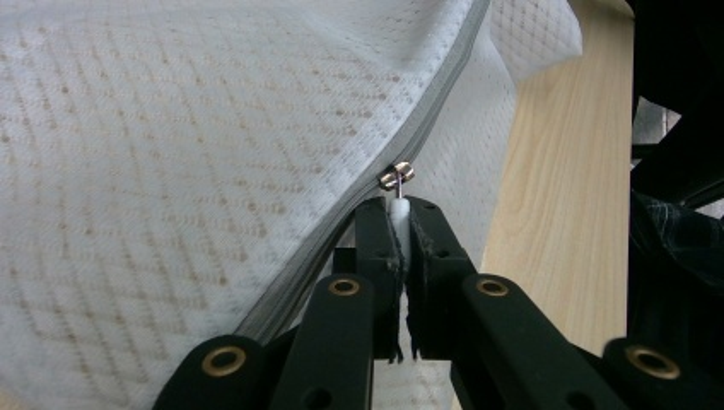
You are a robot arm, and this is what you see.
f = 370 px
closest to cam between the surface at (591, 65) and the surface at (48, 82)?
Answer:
It looks like the surface at (48, 82) is nearer.
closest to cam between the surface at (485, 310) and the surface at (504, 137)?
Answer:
It looks like the surface at (485, 310) is nearer.
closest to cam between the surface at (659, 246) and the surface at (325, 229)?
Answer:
It looks like the surface at (325, 229) is nearer.
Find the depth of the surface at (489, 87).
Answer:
The depth is 0.207 metres.
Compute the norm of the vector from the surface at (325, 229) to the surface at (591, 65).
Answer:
roughly 0.272 metres
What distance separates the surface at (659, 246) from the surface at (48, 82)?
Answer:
About 0.347 metres apart.
